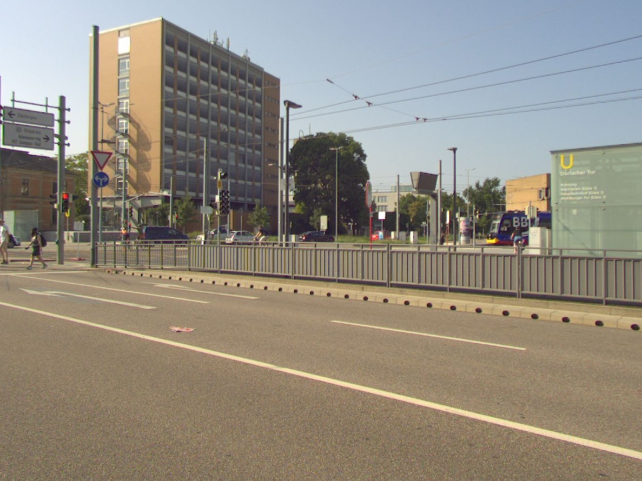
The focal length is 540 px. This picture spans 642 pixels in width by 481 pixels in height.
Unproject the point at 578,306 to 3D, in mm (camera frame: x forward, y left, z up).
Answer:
(9756, -4465, -1114)

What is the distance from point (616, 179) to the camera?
63.7 ft

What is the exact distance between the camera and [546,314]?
9.69 meters

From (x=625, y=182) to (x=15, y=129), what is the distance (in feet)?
74.5

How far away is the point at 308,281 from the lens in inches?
543

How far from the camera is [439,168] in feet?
150

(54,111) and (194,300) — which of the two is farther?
(54,111)

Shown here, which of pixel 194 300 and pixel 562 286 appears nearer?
pixel 562 286

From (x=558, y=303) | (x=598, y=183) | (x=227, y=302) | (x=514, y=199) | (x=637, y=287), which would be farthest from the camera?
(x=514, y=199)

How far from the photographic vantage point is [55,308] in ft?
30.8

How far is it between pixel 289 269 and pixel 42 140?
13.8 metres

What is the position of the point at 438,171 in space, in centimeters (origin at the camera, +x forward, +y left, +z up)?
(4573, -980, 564)

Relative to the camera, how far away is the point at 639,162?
19.0 m

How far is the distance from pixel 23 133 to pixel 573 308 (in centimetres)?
2036

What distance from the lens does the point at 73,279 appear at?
1592 cm

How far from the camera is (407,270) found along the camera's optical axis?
1193 centimetres

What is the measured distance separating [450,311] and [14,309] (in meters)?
7.84

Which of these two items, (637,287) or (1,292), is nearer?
(637,287)

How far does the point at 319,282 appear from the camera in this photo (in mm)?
13393

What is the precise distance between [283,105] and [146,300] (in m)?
6.25

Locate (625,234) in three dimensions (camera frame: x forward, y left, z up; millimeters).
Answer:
(19368, -10497, 222)

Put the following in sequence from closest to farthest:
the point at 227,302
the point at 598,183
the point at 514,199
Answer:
the point at 227,302 → the point at 598,183 → the point at 514,199

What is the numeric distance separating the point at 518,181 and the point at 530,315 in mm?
60569
